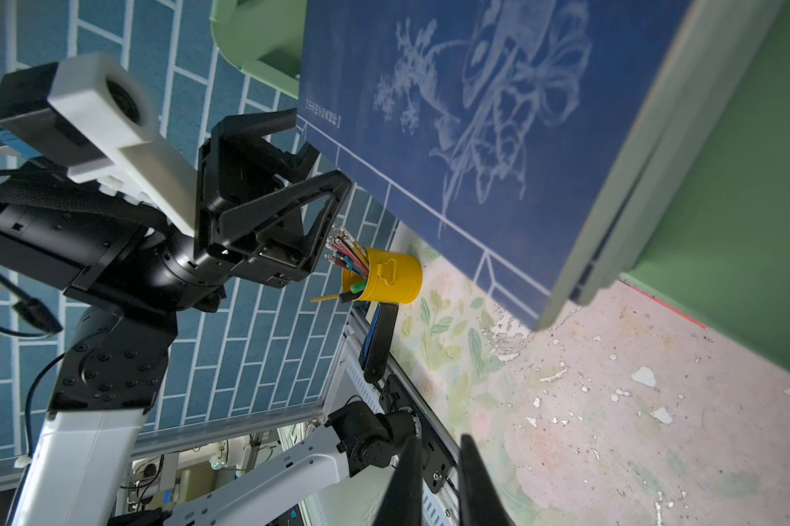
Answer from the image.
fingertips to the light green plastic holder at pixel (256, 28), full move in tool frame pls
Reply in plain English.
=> That's 91 mm left, 126 mm up and 136 mm forward.
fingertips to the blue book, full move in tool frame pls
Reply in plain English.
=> That's 15 mm right, 88 mm up and 17 mm forward.
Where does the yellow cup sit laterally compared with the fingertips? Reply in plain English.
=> 65 mm left, roughly.
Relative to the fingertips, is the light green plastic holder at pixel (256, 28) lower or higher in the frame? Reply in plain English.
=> The light green plastic holder at pixel (256, 28) is higher in the frame.
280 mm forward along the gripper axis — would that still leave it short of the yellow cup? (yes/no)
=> Yes
